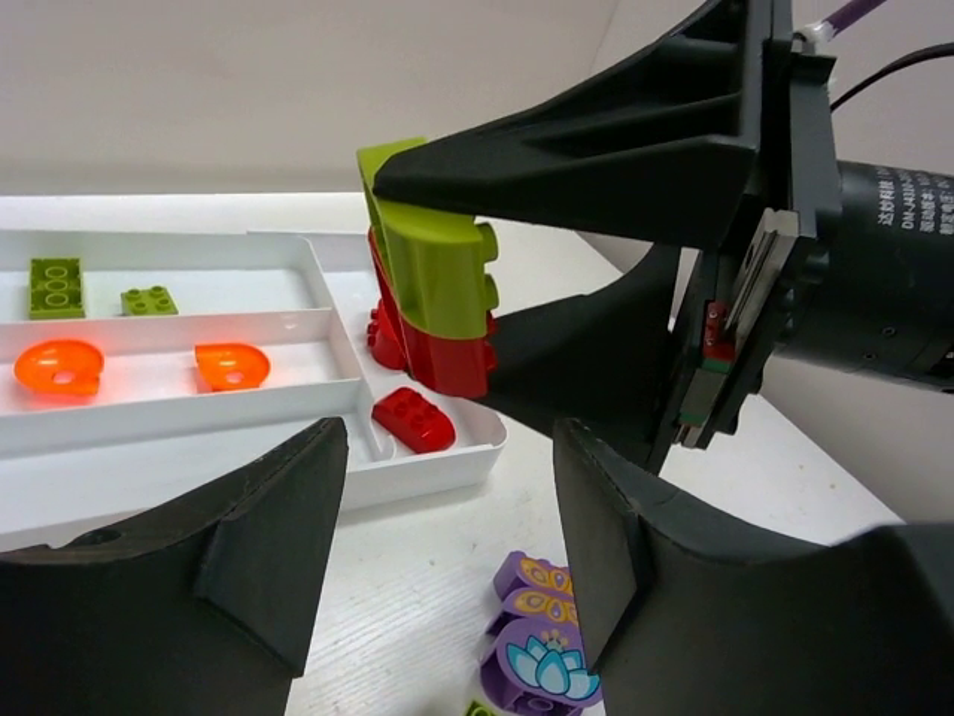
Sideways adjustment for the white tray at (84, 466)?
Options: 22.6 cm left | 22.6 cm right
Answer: 22.6 cm left
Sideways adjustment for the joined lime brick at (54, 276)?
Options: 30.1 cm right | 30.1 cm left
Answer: 30.1 cm left
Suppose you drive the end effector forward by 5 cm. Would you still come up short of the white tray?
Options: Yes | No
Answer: Yes
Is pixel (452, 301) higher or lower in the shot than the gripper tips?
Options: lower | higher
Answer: higher
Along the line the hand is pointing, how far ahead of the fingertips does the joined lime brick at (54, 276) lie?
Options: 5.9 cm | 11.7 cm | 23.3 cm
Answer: 23.3 cm
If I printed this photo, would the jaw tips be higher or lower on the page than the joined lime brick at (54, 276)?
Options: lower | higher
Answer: lower
